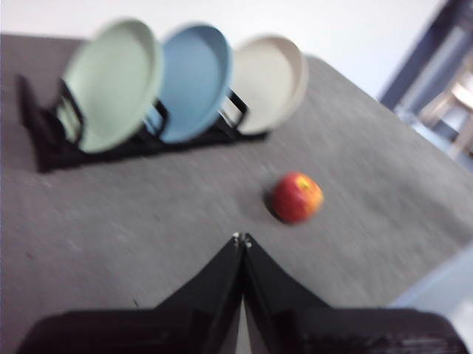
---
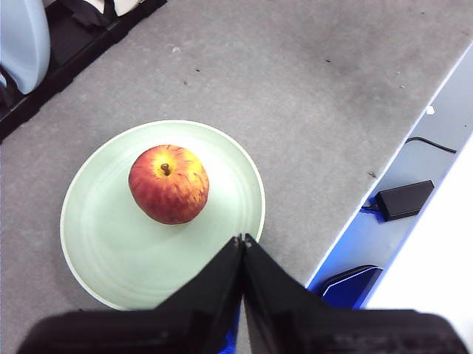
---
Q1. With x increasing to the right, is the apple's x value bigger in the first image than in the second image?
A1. yes

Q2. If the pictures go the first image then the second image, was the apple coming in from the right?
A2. yes

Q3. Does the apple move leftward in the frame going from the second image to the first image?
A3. no

